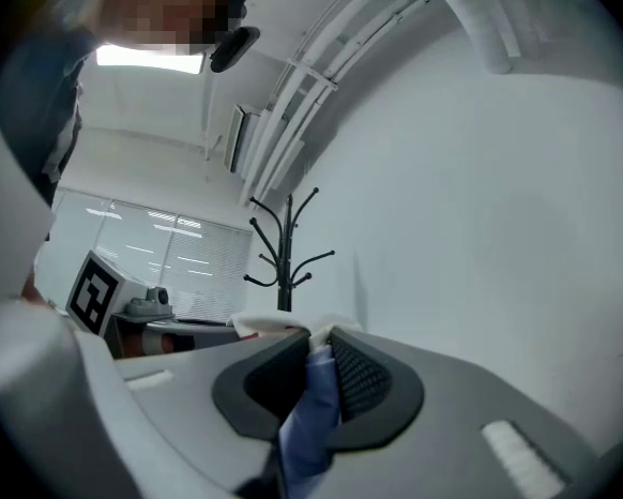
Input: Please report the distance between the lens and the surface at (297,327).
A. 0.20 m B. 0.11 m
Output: B
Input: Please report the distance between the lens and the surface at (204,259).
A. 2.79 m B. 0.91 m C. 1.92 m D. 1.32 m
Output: C
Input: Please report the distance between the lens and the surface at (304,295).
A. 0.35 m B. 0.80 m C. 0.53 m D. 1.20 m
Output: D
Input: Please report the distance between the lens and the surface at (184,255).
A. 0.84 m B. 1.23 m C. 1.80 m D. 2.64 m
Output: C
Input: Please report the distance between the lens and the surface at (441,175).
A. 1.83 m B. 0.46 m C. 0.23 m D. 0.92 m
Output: B
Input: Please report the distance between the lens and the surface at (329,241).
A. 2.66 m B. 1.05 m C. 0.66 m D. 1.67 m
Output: B
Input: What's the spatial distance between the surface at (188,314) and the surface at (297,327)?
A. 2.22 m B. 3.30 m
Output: A
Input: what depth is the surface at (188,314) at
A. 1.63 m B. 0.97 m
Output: A
